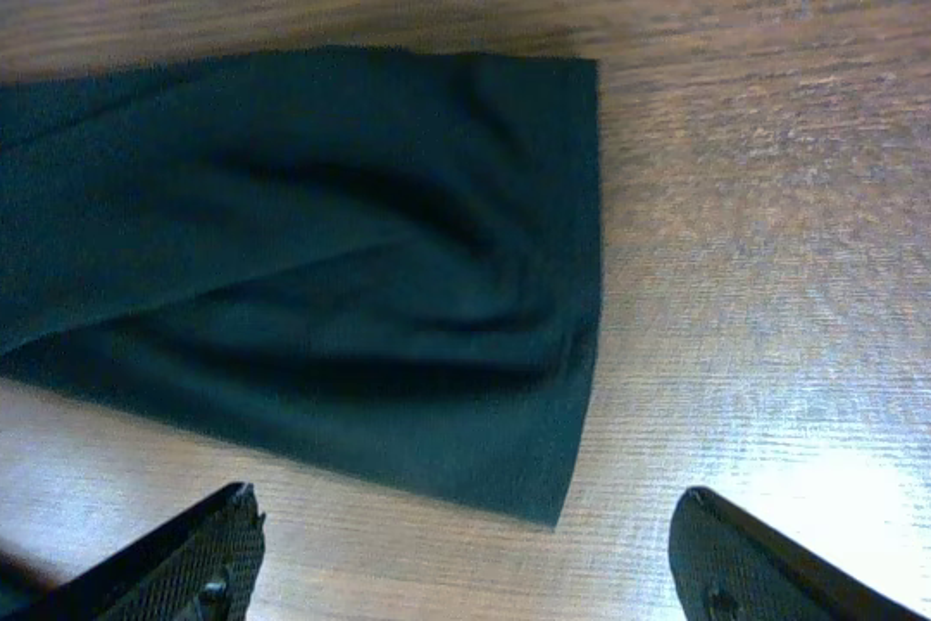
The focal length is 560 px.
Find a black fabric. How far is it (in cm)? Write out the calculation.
Position in the image: (261, 244)
Opposite edges: (247, 443), (266, 53)
Size in pixels = sqrt((266 - 247)^2 + (443 - 53)^2) = 390 px
Actual size ≈ 11.6 cm
Depth = focal length * actual size / size in pixels = 560 * 11.6 / 390 = 16.7 cm
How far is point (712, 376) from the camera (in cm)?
14.3
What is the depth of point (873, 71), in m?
0.124
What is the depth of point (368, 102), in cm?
15.1
